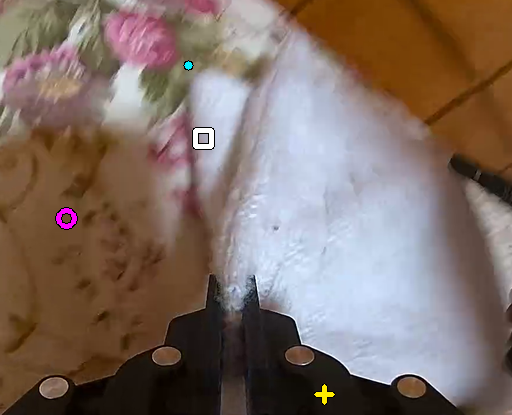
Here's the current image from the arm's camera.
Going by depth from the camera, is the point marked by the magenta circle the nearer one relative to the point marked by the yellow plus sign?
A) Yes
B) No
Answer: B
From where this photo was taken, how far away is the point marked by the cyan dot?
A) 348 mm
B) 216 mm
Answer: B
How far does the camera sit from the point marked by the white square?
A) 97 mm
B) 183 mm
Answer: B
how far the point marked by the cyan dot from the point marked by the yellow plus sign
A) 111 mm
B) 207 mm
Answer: B
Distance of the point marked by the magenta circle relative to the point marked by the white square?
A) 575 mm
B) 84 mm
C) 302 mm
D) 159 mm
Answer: B
